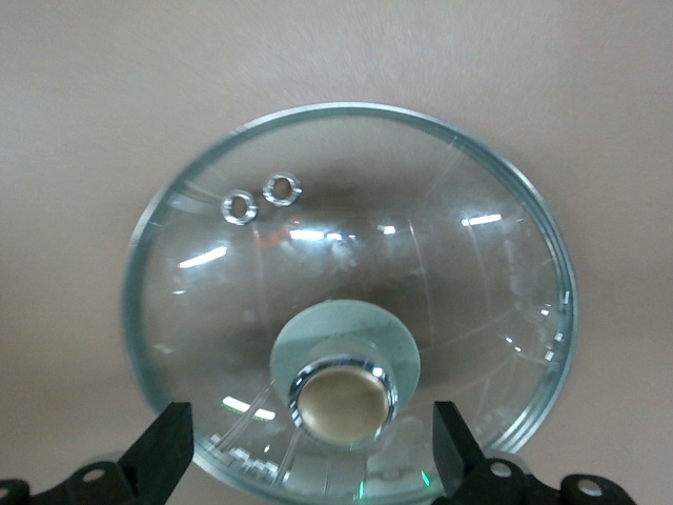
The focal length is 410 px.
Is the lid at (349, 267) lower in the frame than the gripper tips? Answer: No.
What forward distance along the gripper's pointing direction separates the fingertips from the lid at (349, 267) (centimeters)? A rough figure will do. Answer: Approximately 5 centimeters.
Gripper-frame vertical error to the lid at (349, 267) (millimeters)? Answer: Move 53 millimeters up.
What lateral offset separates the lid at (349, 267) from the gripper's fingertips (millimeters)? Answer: 15 millimeters right, roughly.
